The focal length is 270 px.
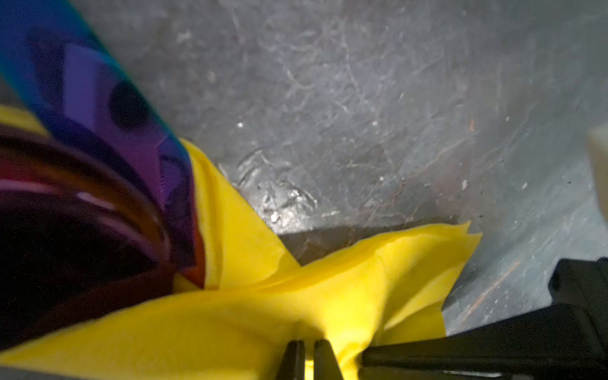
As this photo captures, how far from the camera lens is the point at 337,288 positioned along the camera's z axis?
0.292 ft

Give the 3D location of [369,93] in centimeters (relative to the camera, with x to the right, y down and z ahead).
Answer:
(2.0, -2.7, 8.3)

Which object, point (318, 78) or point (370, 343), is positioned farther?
point (370, 343)

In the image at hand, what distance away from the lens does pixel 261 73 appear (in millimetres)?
67

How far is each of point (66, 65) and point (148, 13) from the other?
17 mm

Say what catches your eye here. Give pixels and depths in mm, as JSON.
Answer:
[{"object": "dark purple spoon bowl", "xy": [18, 241], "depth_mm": 54}, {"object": "napkin", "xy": [208, 338], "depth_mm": 71}, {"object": "blue-violet blade", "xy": [82, 85], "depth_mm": 52}]

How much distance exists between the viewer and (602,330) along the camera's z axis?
83 mm

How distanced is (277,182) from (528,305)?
238 millimetres

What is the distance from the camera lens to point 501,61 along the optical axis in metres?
0.10

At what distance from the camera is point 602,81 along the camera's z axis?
0.477ft

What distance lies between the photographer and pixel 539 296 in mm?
209

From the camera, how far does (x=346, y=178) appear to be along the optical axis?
0.09 m

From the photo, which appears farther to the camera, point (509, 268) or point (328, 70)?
point (509, 268)

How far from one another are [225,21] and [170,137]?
0.087ft

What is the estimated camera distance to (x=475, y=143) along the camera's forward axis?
113 mm

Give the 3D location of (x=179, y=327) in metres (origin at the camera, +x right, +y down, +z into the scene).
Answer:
(-0.031, 0.032, 0.066)

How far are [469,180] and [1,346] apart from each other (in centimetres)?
15.5
